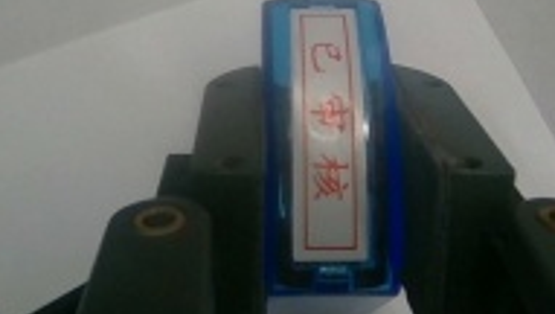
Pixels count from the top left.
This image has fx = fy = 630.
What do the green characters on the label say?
The characters are red, not green; they read 已审核.
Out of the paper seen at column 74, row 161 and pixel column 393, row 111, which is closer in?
pixel column 393, row 111
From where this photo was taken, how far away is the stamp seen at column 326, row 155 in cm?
9.2
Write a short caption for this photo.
Blue stamp between dark gripper jaws
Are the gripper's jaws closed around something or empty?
Closed around an object
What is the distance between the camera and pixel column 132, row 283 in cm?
6.2
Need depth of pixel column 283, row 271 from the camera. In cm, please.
9.2
